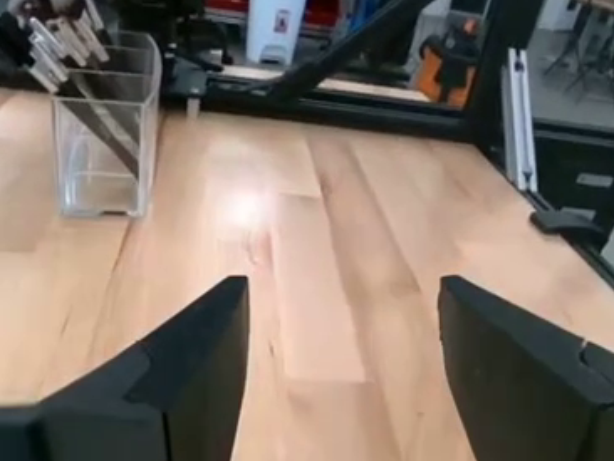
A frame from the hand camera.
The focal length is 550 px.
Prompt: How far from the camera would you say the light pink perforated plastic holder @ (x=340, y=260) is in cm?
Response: I don't see any light pink perforated plastic holder in this image.

